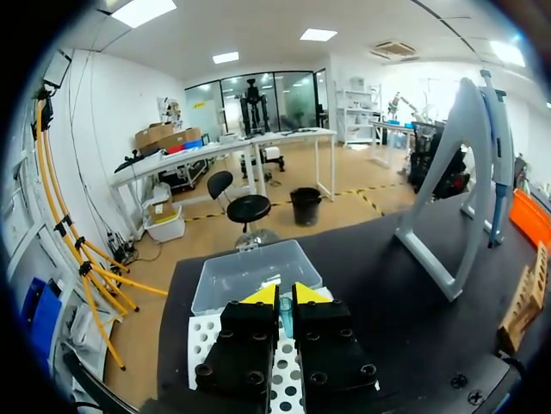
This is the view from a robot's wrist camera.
Point 208,210 or point 171,118, which one's closer? -> point 208,210
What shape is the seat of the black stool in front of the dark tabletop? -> Round
So how far away from us is point 158,161 in this picture? -> 1.32 meters
Which one is more in the foreground, the spot near 242,274 or point 198,128? -> the spot near 242,274
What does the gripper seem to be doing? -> It seems to be holding a small light-blue item near a clear plastic container on a black tabletop.
Does point 174,126 lie beyond 2 meters of the camera? -> yep
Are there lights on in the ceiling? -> Yes, several are lit.
